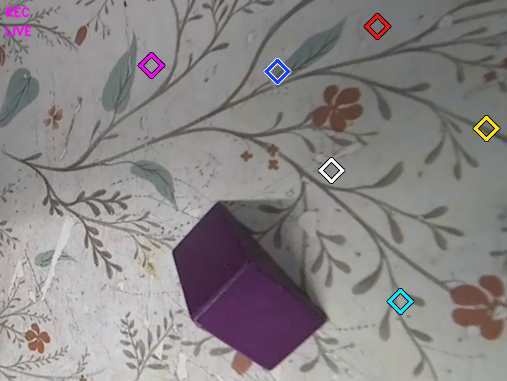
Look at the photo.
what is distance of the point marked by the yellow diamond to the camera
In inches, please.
Approximately 7.4 in
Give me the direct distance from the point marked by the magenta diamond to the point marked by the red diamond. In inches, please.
Approximately 3.4 in
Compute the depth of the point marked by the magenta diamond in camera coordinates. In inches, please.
Approximately 8.6 in
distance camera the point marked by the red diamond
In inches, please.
Approximately 7.8 in
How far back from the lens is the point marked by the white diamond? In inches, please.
Approximately 7.8 in
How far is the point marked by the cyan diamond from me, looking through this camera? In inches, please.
Approximately 7.5 in
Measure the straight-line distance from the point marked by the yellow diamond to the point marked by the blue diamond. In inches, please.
Approximately 2.7 in
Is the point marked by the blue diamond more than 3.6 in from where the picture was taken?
Yes
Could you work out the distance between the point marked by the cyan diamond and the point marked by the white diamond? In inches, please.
Approximately 1.9 in
